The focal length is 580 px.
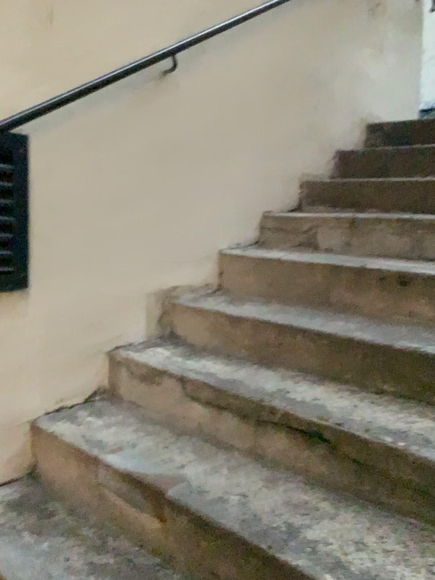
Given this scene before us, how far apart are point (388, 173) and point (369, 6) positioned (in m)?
1.19

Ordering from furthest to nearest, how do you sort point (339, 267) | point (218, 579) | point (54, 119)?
point (339, 267) > point (54, 119) > point (218, 579)

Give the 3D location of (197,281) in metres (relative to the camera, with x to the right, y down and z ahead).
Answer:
(-0.08, -0.04, 2.37)

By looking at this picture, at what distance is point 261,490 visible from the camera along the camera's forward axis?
1.38 metres

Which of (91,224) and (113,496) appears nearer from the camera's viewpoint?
(113,496)

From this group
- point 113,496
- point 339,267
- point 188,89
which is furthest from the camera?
point 188,89

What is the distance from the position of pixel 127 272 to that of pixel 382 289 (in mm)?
902

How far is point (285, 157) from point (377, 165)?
47 cm

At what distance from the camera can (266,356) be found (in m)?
1.88

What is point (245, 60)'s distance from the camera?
8.21 feet

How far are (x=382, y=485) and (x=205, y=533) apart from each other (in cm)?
41

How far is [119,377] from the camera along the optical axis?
1961 millimetres

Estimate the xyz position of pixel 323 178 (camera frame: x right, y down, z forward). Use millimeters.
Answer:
(546, -573, 2957)

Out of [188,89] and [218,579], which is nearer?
[218,579]

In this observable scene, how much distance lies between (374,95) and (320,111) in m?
0.64

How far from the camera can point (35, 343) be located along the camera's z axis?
181 cm

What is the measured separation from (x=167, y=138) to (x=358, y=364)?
1.12 m

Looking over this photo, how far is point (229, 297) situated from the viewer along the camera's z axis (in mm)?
2314

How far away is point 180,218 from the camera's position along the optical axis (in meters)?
2.28

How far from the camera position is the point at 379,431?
4.48 ft

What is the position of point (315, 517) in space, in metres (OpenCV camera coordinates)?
(0.21, 0.49, 1.27)

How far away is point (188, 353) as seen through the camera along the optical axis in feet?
6.67

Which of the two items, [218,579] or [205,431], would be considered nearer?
[218,579]
